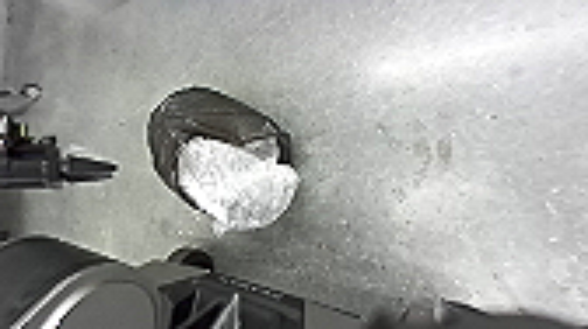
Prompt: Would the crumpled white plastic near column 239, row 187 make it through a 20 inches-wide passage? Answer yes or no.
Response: yes

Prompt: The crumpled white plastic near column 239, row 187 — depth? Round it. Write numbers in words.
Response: twenty-three inches

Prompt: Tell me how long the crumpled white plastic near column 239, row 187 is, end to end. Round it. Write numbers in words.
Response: nine inches

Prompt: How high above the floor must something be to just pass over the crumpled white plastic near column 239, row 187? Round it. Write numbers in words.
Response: ten inches

